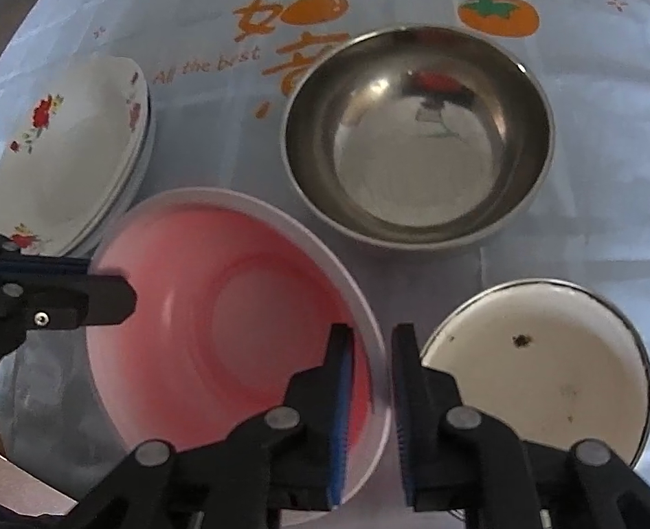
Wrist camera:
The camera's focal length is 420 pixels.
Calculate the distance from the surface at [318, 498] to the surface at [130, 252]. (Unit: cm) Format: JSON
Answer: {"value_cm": 11}
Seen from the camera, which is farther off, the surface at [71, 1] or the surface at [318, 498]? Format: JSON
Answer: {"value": "surface at [71, 1]"}
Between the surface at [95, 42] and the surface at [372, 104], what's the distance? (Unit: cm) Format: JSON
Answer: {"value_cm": 37}
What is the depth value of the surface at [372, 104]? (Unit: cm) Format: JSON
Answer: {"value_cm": 21}
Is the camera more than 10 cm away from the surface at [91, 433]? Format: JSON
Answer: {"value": true}
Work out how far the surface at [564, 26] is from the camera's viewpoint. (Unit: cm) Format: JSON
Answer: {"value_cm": 24}
